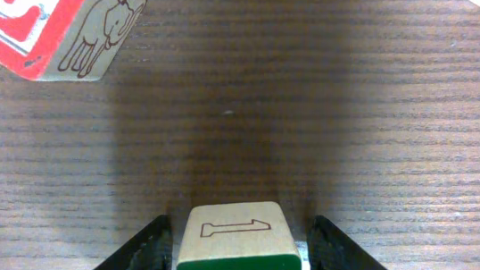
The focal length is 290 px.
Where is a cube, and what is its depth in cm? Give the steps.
Pixel: (238, 249)
Edges: (181, 246), (294, 246)
Apparent size = 294 - 181 = 113 px
Real size ~ 2.8 cm
Depth = focal length * real size / apparent size = 290 * 2.8 / 113 = 7.2 cm
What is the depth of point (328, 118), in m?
0.09
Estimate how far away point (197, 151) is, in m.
0.09
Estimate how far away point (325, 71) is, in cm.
9.0
